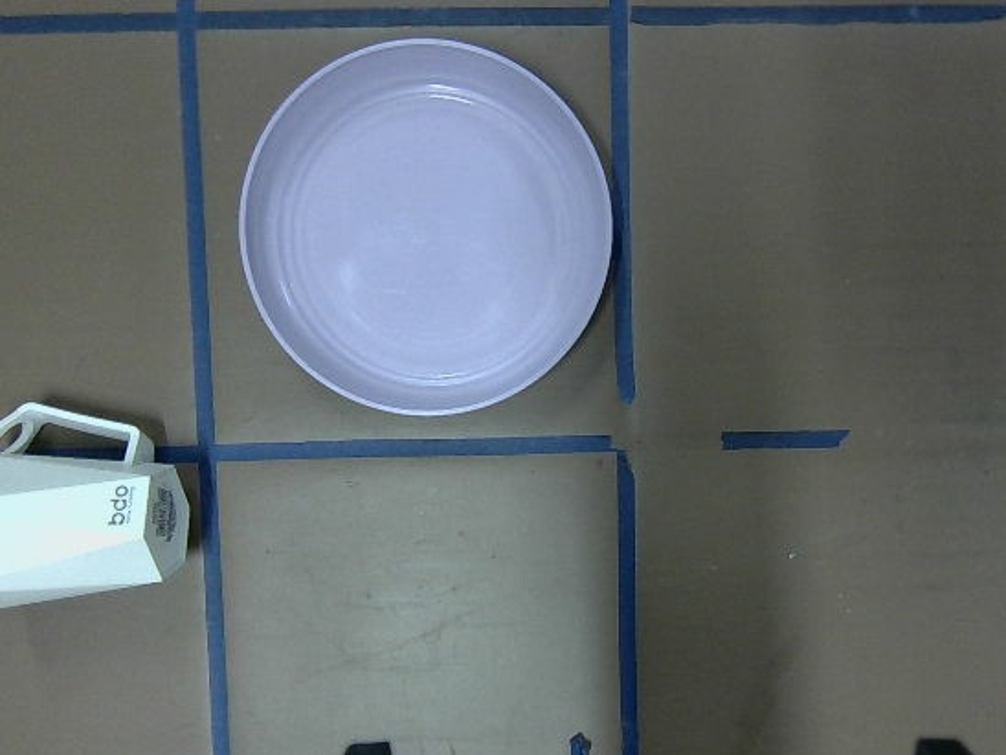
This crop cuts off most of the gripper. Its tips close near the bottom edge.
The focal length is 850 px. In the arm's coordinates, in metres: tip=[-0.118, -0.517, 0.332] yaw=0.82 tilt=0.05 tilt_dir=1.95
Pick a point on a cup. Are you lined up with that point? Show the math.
Cup: pixel (83, 533)
Going straight down, the gripper lands at: (602, 507)
Gap right in the image ≈ -0.261 m
Gap up in the image ≈ -0.002 m
Image right, in the arm's axes = (cos(yaw), sin(yaw)) = (cos(0.82), sin(0.82)) = (0.682, 0.731)
Image up, in the arm's axes = (-sin(yaw), cos(yaw)) = (-0.731, 0.682)
Move = gap right · image right + gap up · image up = -0.261 · (0.682, 0.731) + (-0.002) · (-0.731, 0.682) = (-0.177, -0.192) m
Target = tip + move = (-0.118, -0.517) + (-0.177, -0.192) = (-0.295, -0.709) m
Length of the move = √((-0.177)² + (-0.192)²) = 0.261 m
Lined up (within 0.02 m)? 0.261 ≥ 0.02, so no
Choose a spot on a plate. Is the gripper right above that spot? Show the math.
Plate: pixel (426, 225)
Going straight down, the gripper lands at: (602, 507)
Gap right in the image ≈ -0.098 m
Gap up in the image ≈ 0.162 m
Image right, in the arm's axes = (cos(yaw), sin(yaw)) = (cos(0.82), sin(0.82)) = (0.682, 0.731)
Image up, in the arm's axes = (-sin(yaw), cos(yaw)) = (-0.731, 0.682)
Move = gap right · image right + gap up · image up = -0.098 · (0.682, 0.731) + 0.162 · (-0.731, 0.682) = (-0.185, 0.039) m
Target = tip + move = (-0.118, -0.517) + (-0.185, 0.039) = (-0.303, -0.478) m
Length of the move = √((-0.185)² + 0.039²) = 0.189 m
Lined up (within 0.02 m)? 0.189 ≥ 0.02, so no
